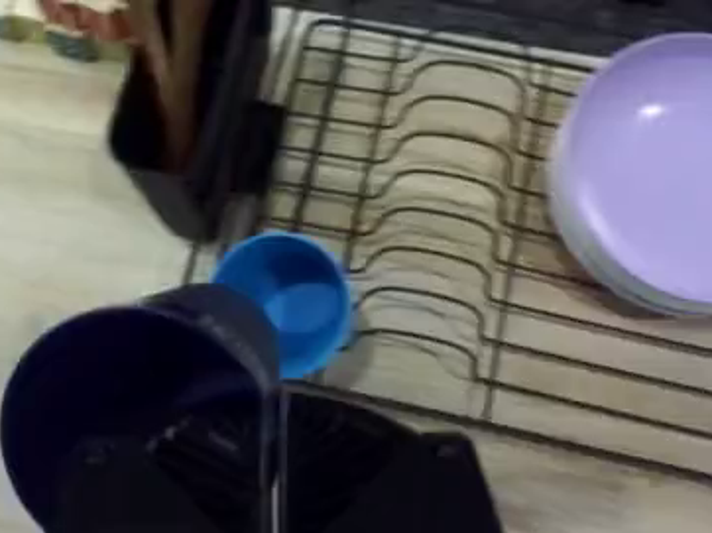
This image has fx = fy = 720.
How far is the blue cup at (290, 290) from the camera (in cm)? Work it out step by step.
Actual size ≈ 7.4 cm
Edges: (253, 238), (333, 352)
Size in the image = √((333 - 253)² + (352 - 238)²) = 139 px
Distance = focal length × actual size / size in the image = 720 × 7.4 / 139 = 38.3 cm
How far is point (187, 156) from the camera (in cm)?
42.2
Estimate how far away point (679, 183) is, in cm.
46.0
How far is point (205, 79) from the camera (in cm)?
42.4
